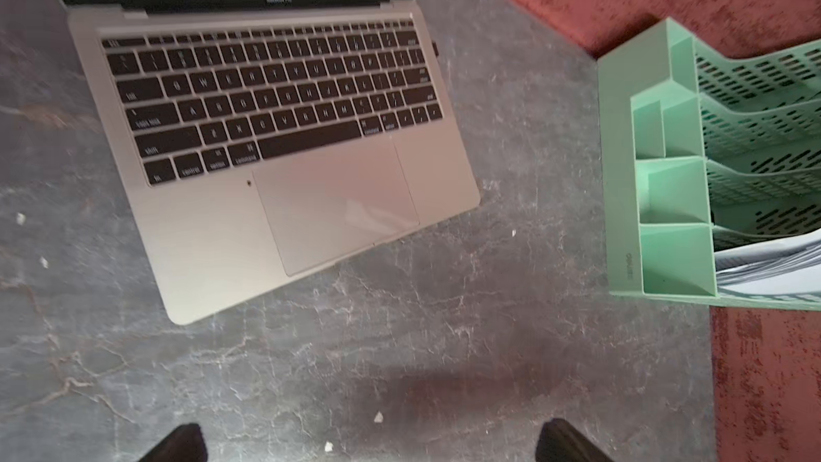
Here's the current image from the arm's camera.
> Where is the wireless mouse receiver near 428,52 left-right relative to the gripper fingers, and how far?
Maybe 6.0cm to the right.
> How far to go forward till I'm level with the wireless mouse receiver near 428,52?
Roughly 35.2cm.
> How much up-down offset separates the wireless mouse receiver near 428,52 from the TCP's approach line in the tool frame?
8.6cm up relative to the gripper axis.
